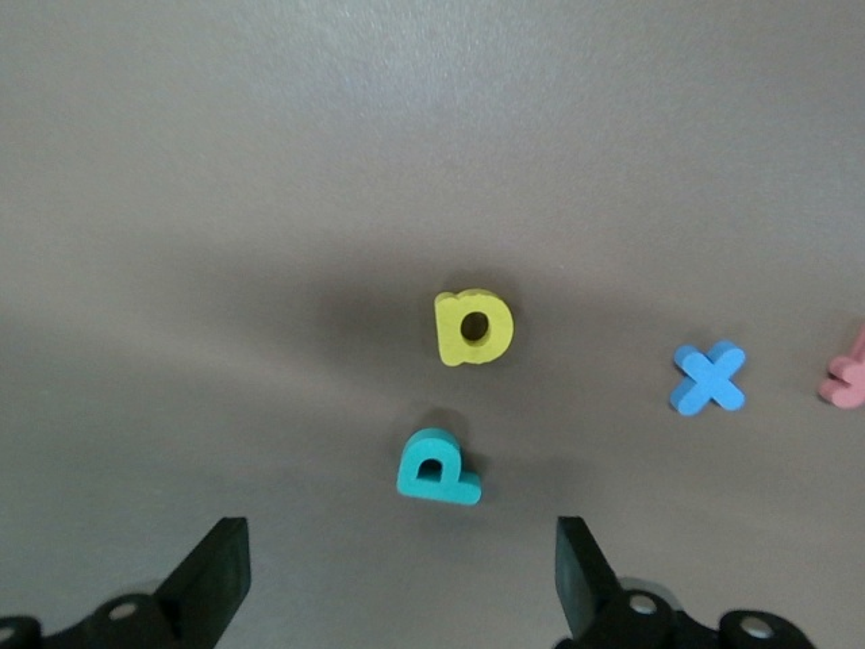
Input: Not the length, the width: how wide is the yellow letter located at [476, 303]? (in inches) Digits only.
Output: 1.0
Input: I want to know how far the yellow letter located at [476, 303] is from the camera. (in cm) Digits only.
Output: 16.9
